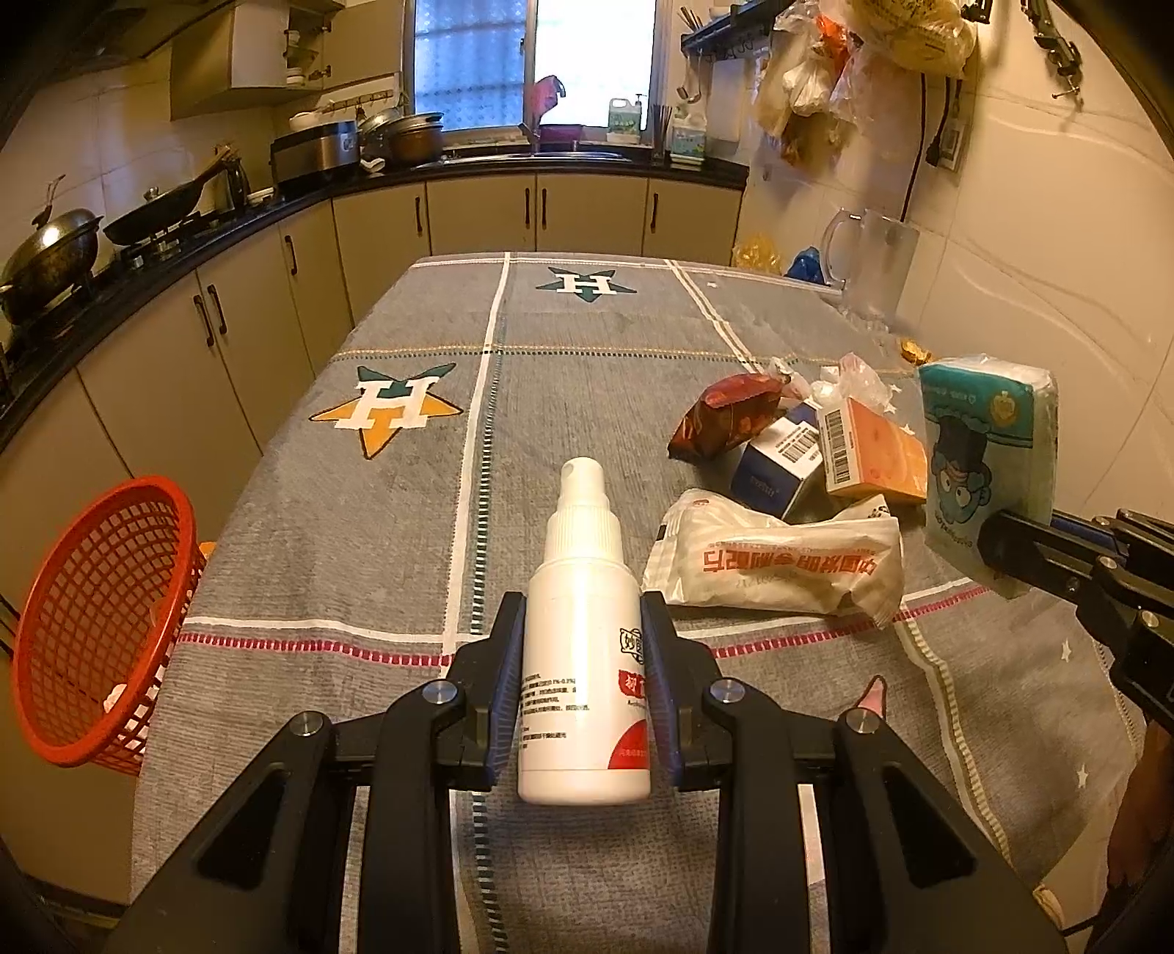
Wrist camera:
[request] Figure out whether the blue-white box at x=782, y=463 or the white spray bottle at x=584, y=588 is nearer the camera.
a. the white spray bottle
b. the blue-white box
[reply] a
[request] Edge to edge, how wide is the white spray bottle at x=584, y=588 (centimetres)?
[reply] 2.7 cm.
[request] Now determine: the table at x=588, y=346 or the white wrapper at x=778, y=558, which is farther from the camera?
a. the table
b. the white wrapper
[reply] a
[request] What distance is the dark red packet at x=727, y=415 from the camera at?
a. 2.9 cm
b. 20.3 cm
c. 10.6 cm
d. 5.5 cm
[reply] b
